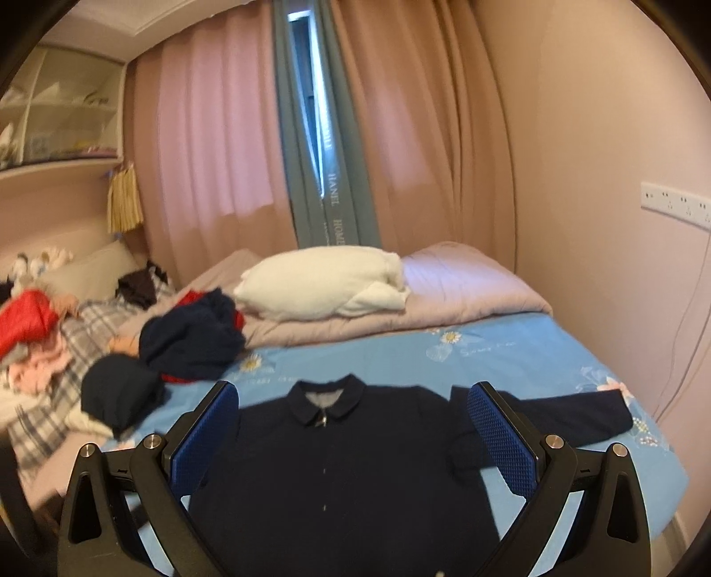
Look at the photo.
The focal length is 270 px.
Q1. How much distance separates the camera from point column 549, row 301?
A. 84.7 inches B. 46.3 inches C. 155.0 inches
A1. B

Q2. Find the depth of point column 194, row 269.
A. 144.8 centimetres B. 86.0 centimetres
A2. A

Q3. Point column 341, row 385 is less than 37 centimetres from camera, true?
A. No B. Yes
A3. A

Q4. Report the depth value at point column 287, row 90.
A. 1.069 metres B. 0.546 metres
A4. A

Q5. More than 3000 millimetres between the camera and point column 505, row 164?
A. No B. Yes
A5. A

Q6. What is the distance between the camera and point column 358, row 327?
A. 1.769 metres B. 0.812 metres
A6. B

